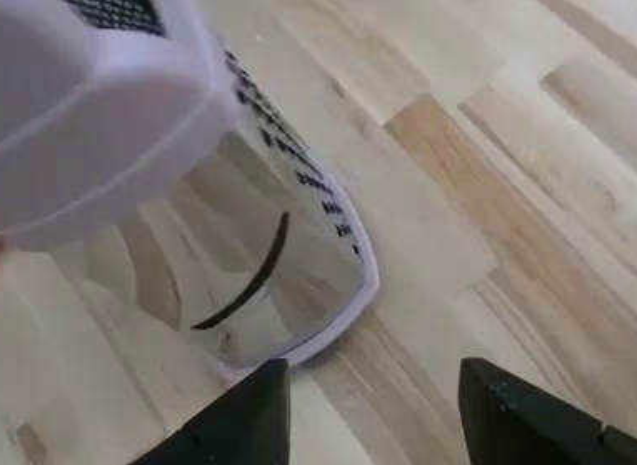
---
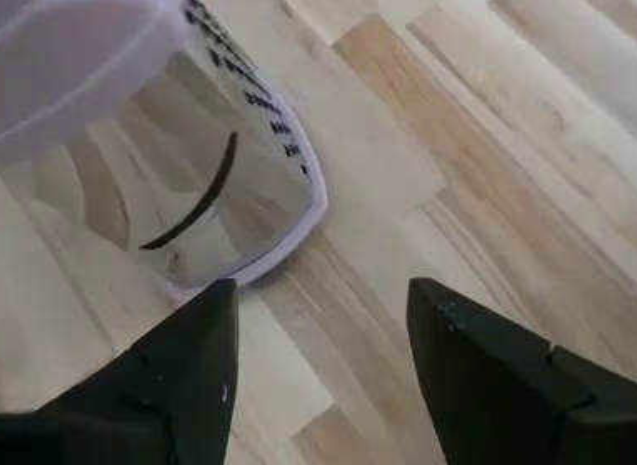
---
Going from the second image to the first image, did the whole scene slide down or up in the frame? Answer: Down.
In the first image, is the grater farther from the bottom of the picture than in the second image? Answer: No.
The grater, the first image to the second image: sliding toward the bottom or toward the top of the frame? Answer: Toward the top.
